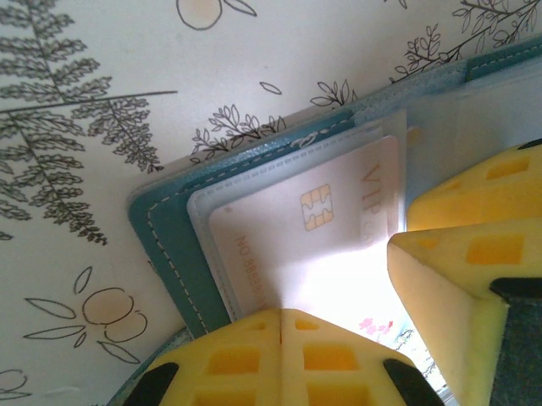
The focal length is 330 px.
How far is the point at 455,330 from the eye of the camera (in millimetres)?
64

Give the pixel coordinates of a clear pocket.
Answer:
[201,237]

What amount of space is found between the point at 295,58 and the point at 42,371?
91 mm

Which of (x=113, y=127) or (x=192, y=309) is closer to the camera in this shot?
(x=113, y=127)

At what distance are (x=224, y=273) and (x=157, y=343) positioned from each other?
0.091 feet

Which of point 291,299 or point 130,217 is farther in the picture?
point 291,299

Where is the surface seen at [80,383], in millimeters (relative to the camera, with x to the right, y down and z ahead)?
(-47, 44, 80)

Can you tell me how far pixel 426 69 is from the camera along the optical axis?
0.095m

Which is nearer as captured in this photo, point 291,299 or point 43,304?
point 43,304

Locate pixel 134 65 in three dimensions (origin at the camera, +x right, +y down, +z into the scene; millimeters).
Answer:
(-26, -25, 60)

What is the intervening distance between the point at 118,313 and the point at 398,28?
9.9cm

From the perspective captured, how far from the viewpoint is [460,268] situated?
64mm

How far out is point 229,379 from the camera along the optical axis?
58 millimetres

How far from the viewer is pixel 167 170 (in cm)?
7.0

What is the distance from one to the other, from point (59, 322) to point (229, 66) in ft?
0.218

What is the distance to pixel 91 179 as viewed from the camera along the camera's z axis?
0.064 metres

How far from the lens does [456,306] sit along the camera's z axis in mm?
62

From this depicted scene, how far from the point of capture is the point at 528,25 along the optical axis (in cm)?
10.9

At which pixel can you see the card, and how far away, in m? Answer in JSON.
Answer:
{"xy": [279, 241], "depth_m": 0.083}
